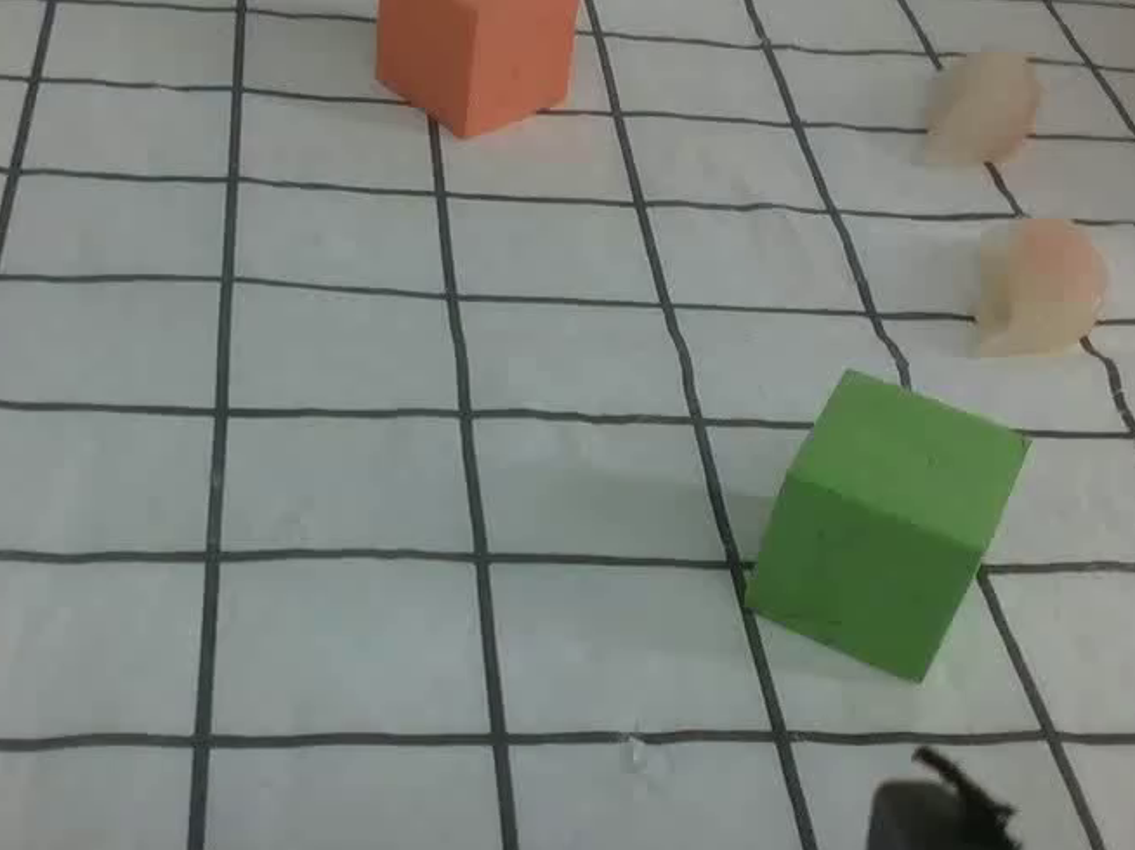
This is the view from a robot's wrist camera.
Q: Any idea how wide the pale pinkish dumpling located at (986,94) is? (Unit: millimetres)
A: around 27 mm
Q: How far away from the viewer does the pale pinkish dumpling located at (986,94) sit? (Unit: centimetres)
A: around 41.8 cm
